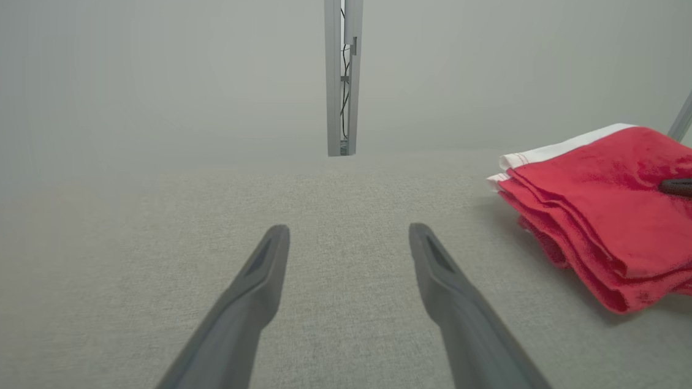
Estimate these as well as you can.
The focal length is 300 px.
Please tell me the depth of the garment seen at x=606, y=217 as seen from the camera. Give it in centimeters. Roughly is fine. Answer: roughly 22 cm
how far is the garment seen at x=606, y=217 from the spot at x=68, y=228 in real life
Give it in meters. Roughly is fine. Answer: roughly 0.47 m
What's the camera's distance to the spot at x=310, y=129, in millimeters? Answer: roughly 663 mm
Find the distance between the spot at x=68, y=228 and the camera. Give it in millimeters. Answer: roughly 286 mm
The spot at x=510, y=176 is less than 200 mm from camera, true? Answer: no
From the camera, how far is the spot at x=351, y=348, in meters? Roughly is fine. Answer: roughly 0.18 m
